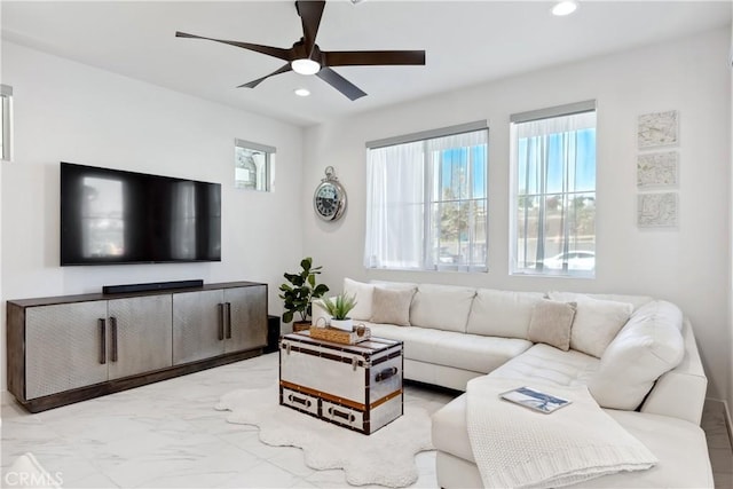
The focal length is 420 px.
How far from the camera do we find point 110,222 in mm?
3717

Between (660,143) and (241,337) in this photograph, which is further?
(241,337)

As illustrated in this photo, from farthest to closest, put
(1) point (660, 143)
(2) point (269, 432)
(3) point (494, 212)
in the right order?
(3) point (494, 212)
(1) point (660, 143)
(2) point (269, 432)

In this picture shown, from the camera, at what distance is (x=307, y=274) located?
505cm

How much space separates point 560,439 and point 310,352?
1767 mm

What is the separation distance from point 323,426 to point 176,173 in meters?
3.01

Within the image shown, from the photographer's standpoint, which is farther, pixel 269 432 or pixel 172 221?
pixel 172 221

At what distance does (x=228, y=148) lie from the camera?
15.9 feet

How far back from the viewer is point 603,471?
1.50 m

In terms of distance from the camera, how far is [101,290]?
150 inches

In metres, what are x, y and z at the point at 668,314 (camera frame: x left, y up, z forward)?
(-1.80, -0.42, 2.52)

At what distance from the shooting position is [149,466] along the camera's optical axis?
2.32m

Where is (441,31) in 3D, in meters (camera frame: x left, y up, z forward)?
(-0.55, 1.57, 3.11)

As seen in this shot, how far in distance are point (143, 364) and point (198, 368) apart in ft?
1.83

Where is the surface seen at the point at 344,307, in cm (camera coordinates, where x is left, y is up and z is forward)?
(16, -46, 311)

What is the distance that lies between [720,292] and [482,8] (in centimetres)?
264

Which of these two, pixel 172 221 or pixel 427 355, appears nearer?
pixel 427 355

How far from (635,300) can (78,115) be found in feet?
15.9

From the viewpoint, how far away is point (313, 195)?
5633 millimetres

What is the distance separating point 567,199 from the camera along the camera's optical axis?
3727 mm

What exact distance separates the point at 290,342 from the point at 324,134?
325cm

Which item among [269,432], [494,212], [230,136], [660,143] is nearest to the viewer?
[269,432]

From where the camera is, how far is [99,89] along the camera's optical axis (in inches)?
150
